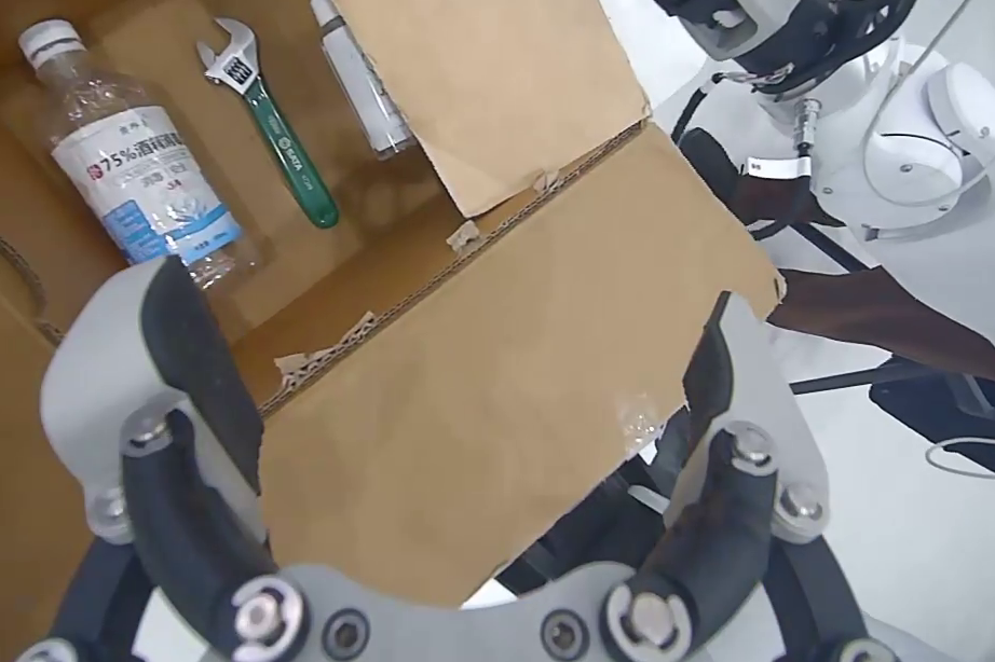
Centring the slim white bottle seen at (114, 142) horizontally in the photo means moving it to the right.
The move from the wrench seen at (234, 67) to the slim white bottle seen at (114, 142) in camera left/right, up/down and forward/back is 43 mm to the left, 64 mm down and 57 mm back.
